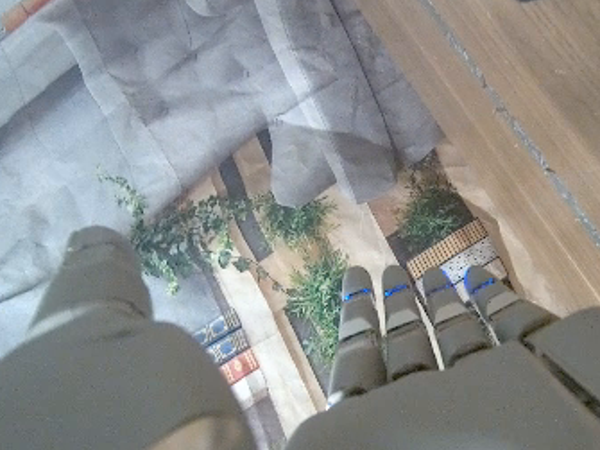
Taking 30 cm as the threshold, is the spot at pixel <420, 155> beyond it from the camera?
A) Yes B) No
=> A) Yes
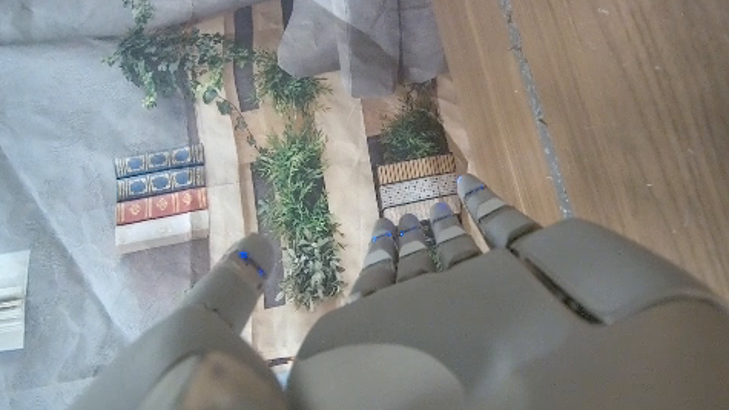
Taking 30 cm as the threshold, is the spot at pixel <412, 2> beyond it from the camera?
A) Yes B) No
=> A) Yes
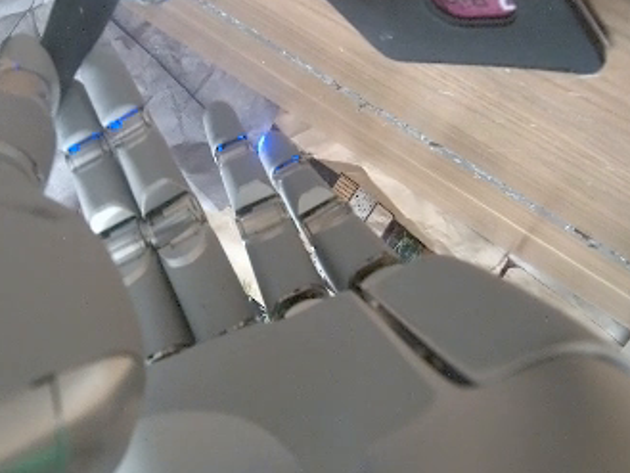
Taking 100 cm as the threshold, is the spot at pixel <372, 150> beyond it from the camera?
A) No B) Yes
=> A) No
